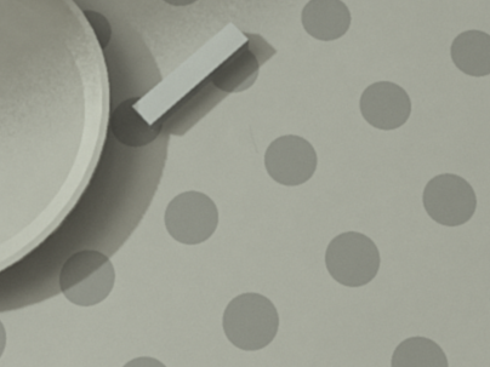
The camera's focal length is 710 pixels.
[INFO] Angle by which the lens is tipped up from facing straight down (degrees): 12
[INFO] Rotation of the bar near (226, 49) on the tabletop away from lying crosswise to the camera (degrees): 43
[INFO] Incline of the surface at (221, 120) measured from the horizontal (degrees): 0
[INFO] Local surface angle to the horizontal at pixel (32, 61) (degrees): 0
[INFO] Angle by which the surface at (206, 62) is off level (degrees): 0
